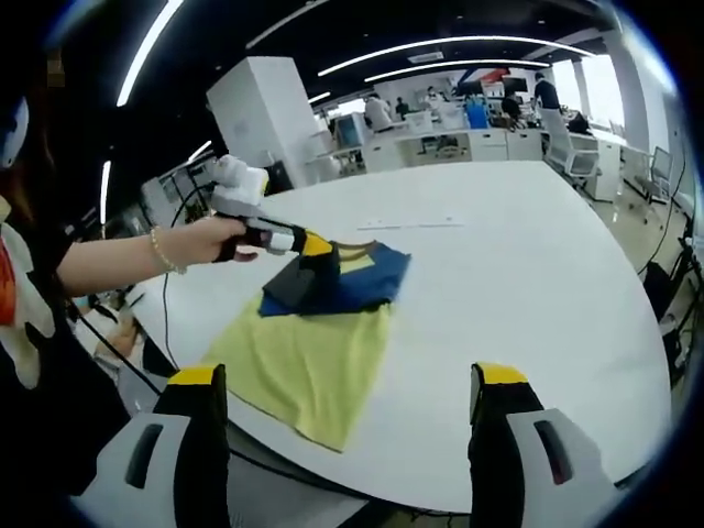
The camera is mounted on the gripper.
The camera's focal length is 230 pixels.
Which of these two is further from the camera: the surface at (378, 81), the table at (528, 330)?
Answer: The surface at (378, 81) is deeper.
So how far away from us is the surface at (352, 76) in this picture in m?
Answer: About 4.692 metres from the camera.
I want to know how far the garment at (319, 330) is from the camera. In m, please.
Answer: The camera is 0.396 metres from the garment at (319, 330).
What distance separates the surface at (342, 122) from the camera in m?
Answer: It's 2.262 metres away.
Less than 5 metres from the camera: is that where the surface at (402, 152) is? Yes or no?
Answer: Yes.
